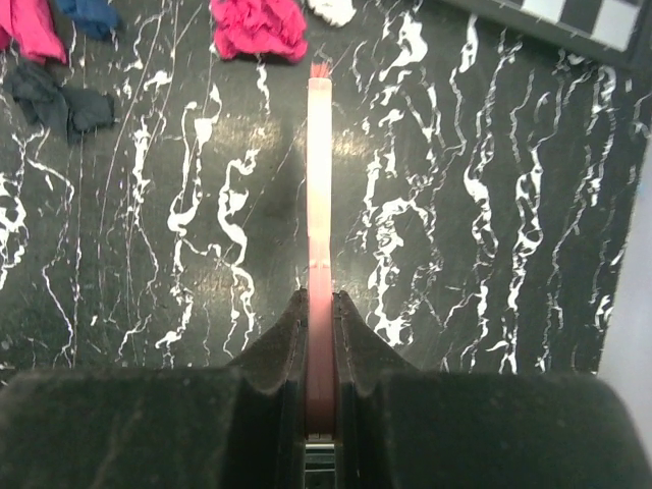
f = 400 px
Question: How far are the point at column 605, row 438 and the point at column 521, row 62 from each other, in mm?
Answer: Straight line: 402 mm.

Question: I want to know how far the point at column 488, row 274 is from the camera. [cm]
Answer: 38.5 cm, roughly.

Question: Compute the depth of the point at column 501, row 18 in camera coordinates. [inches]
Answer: Its depth is about 12.8 in.

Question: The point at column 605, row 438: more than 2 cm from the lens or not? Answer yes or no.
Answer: Yes.

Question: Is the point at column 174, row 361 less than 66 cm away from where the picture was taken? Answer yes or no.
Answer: Yes.

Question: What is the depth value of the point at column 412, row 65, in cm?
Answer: The depth is 33.9 cm.

